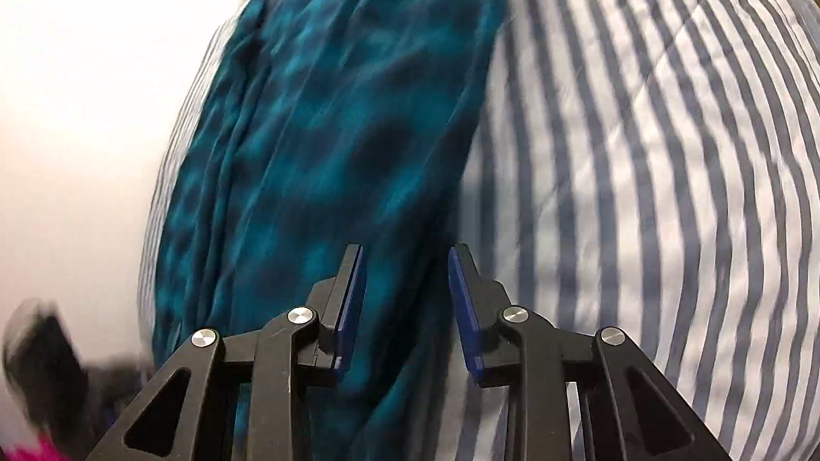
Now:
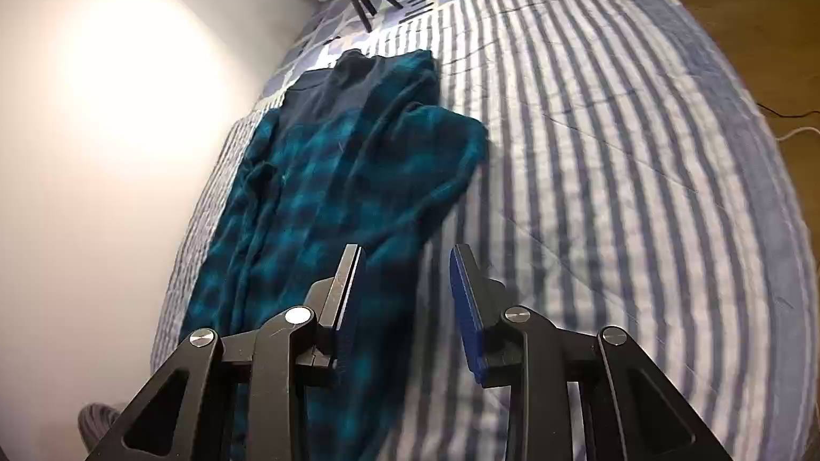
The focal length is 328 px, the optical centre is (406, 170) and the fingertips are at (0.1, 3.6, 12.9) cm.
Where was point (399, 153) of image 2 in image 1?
out of view
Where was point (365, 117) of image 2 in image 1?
out of view
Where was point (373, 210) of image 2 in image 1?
[384, 43]
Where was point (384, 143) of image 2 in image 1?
out of view
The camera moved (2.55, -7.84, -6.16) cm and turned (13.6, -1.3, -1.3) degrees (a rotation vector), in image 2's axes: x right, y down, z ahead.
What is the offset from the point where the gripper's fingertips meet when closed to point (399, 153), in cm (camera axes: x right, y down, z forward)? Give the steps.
In image 1: out of view, so can't triangulate
Estimated depth ≈ 33.1 cm
Right of the camera = (x − centre x) × depth / focal length = (399 − 406) × 33.1 / 328 = -0.7 cm
Down from the camera = (y − centre y) × depth / focal length = (153 − 170) × 33.1 / 328 = -1.7 cm
From the fingertips = (right, down, depth) − fingertips = (-0.7, -1.7, 33.1) − (0.1, 3.6, 12.9) = (-0.8, -5.3, 20.2) cm
If I closed now, would that point be between the fingertips? no
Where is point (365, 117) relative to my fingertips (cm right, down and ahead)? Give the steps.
In image 1: out of view, so can't triangulate
Estimated depth ≈ 37.0 cm
Right of the camera = (x − centre x) × depth / focal length = (365 − 406) × 37.0 / 328 = -4.6 cm
Down from the camera = (y − centre y) × depth / focal length = (117 − 170) × 37.0 / 328 = -6.0 cm
From the fingertips = (right, down, depth) − fingertips = (-4.6, -6.0, 37.0) − (0.1, 3.6, 12.9) = (-4.7, -9.6, 24.1) cm
If I closed now, would that point be between the fingertips? no
